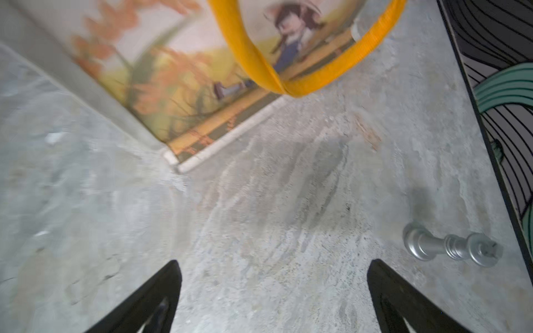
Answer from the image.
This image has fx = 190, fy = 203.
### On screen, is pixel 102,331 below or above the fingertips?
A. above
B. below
B

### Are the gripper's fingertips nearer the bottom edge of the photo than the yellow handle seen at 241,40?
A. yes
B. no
A

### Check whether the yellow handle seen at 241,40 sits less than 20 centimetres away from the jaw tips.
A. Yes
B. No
A

